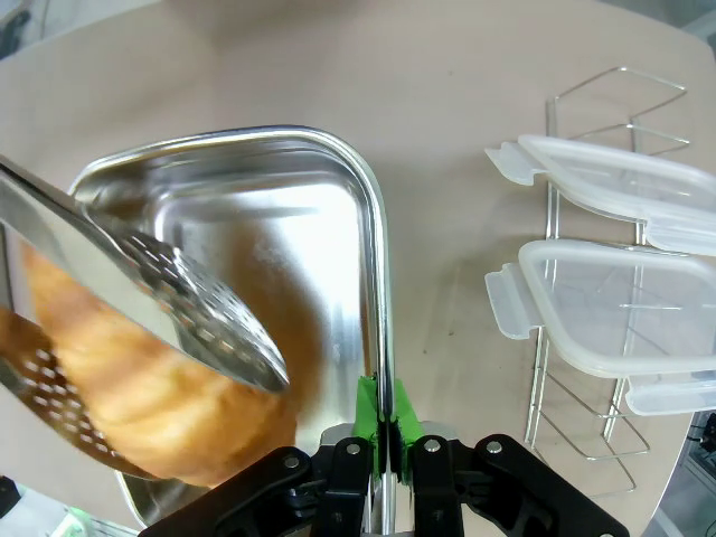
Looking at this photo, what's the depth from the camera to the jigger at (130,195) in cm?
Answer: jigger not visible
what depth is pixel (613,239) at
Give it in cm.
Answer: 29.7
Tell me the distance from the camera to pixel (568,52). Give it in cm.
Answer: 27.4
